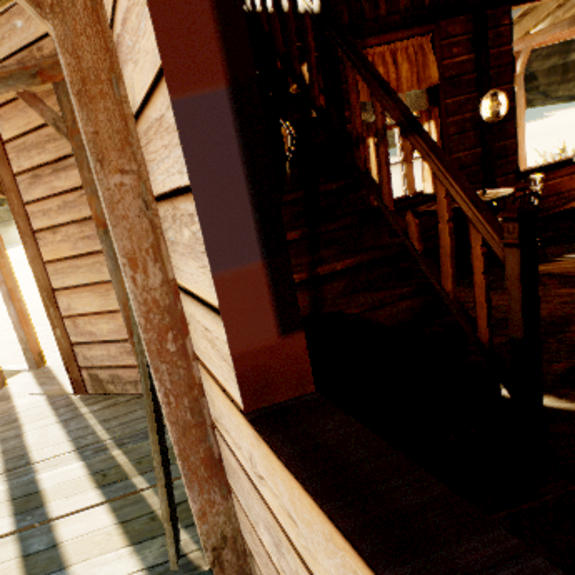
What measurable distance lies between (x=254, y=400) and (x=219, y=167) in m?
0.57

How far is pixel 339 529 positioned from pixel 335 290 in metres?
2.53

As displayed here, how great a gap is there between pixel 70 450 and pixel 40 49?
3.12 m

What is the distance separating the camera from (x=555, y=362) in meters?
3.95

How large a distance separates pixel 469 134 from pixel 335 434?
8.44 metres

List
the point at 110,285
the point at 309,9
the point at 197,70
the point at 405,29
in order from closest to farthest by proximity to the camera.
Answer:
the point at 197,70 → the point at 309,9 → the point at 110,285 → the point at 405,29

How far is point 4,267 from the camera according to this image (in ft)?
20.4

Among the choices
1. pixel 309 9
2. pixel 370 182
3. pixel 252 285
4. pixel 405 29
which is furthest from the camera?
pixel 405 29

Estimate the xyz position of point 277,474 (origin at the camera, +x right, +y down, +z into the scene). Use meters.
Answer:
(-0.03, 0.43, 1.17)

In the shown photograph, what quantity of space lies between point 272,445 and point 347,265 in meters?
2.24

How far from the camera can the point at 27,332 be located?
6383 millimetres

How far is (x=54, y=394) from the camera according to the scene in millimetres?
5342

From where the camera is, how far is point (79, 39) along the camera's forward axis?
5.53 feet

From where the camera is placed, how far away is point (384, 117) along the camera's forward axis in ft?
11.2

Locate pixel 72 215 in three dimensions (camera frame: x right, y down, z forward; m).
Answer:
(-1.88, -0.61, 4.55)

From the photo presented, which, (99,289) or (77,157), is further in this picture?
(99,289)

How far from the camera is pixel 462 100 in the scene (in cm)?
873

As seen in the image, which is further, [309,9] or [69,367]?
[69,367]

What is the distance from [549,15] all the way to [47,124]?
32.6 feet

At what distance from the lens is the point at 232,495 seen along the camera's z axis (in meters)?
2.04

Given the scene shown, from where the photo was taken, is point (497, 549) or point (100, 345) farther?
point (100, 345)

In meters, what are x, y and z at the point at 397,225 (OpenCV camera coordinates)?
(0.62, -0.34, 3.45)

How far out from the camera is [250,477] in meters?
1.52
